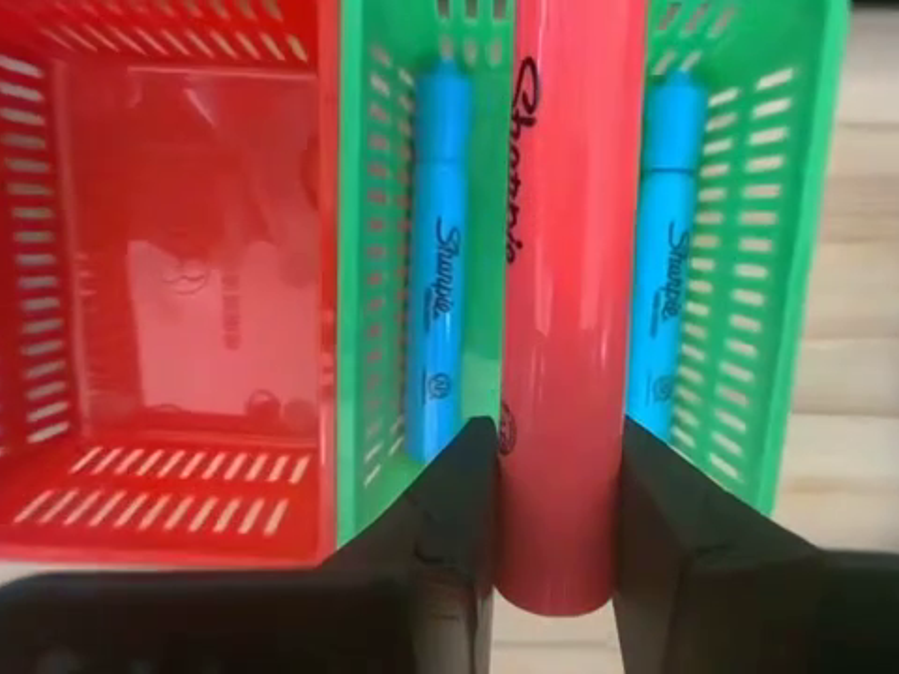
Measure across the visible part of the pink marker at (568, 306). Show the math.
Real size ≈ 1.7 cm
Endpoints: (507, 304), (628, 309)
Apparent size = sqrt((628 - 507)^2 + (309 - 304)^2) = 121 px
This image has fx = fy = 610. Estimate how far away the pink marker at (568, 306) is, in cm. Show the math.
Depth = focal length * real size / apparent size = 610 * 1.7 / 121 = 8.6 cm
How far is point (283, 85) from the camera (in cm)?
18.7
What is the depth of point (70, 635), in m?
0.035
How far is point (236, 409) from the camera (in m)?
0.206
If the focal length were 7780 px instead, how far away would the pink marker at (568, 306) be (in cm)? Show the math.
Depth = focal length * real size / apparent size = 7780 * 1.7 / 121 = 109.3 cm
